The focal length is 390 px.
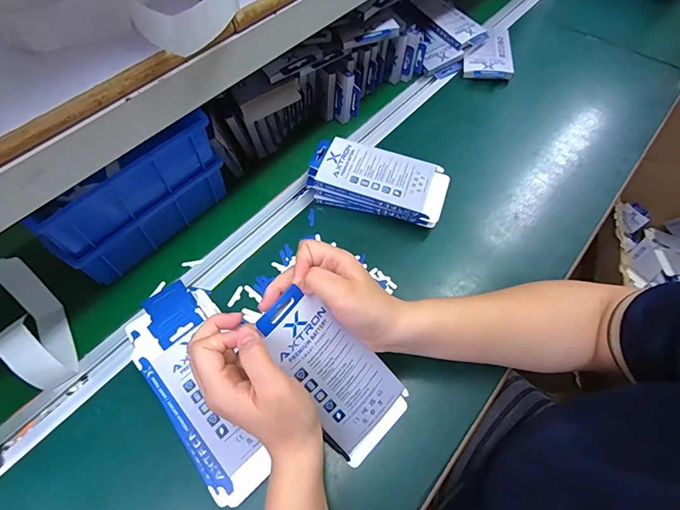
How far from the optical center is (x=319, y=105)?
22.34 inches

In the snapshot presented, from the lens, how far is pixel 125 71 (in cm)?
27.7

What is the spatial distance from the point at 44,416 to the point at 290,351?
265 mm

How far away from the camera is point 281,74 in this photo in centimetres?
46.8

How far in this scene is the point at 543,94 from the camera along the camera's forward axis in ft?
2.001

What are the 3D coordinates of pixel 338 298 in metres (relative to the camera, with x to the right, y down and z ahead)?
(-0.002, 0.034, 0.311)

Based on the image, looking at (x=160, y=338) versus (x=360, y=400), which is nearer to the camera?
(x=360, y=400)

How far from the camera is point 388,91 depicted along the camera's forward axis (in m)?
0.635

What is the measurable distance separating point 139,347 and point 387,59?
1.728 ft

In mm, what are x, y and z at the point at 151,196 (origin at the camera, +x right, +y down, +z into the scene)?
(-204, -63, 416)

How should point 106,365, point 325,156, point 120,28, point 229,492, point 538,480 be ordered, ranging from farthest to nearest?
point 325,156 → point 106,365 → point 229,492 → point 120,28 → point 538,480

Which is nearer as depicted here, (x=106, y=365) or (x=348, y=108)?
(x=106, y=365)

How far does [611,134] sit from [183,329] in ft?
2.075

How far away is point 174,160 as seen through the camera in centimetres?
41.6

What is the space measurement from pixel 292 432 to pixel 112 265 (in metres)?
0.284

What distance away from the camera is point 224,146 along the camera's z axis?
1.588 ft

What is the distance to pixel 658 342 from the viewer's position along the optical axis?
0.274 meters

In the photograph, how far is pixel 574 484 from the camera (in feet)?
0.793

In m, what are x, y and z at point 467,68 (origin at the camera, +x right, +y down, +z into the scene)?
(0.205, -0.302, 0.626)

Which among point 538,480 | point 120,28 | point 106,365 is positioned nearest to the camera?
point 538,480

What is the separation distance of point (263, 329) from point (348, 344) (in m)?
0.080

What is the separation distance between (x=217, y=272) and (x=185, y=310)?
0.058m
